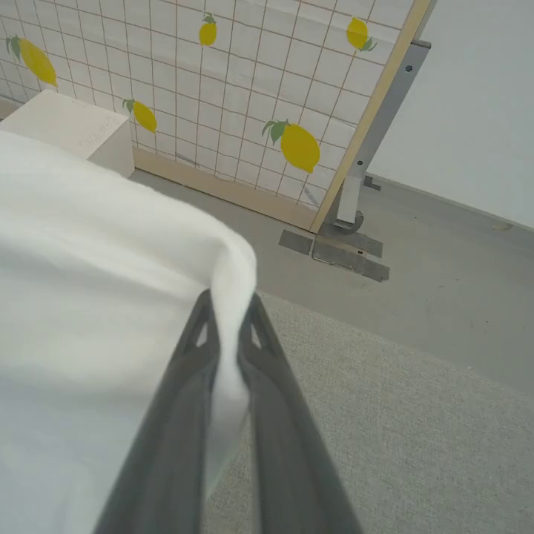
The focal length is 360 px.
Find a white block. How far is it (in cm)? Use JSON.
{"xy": [67, 123], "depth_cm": 77.1}
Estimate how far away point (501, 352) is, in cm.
69.8
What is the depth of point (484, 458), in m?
0.258
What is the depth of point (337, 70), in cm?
56.3
